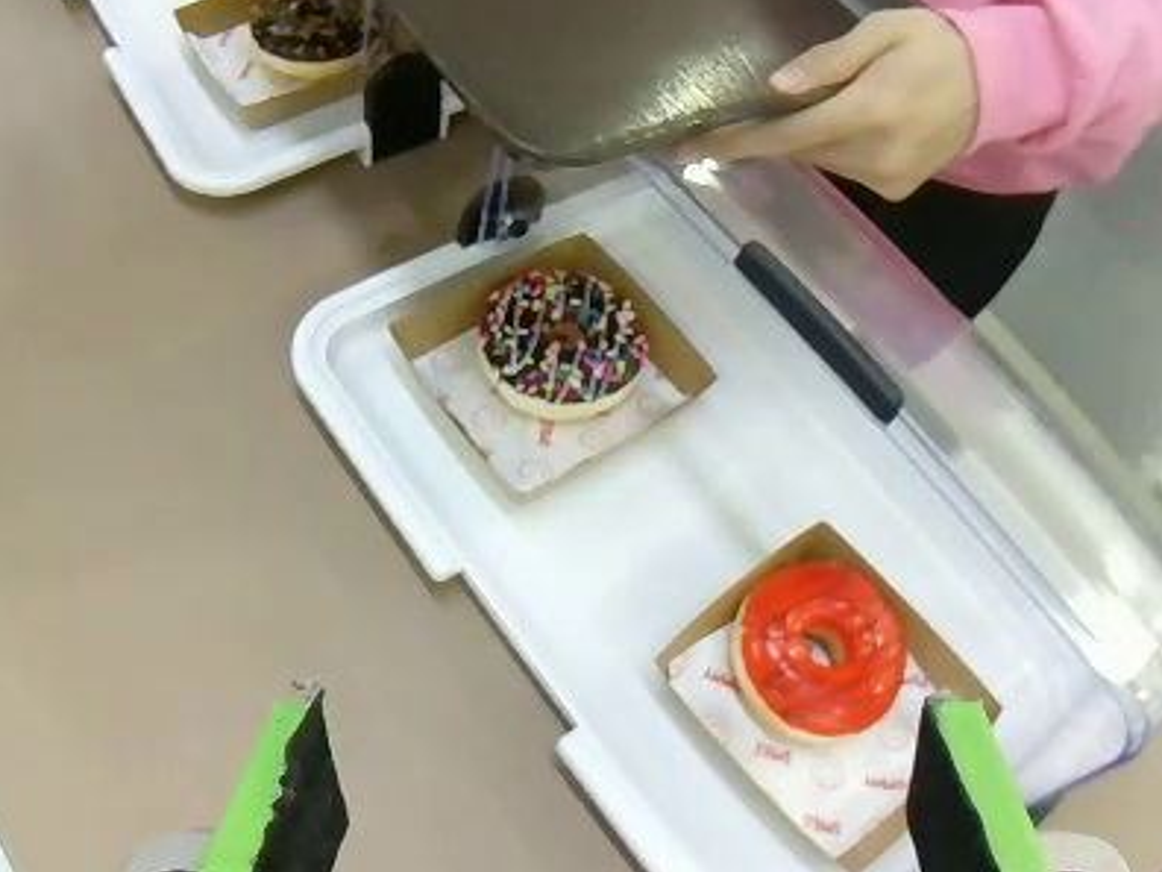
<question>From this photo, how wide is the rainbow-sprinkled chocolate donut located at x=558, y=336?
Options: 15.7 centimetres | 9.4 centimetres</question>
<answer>9.4 centimetres</answer>
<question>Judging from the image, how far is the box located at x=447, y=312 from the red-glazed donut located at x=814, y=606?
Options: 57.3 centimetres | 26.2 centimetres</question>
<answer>26.2 centimetres</answer>
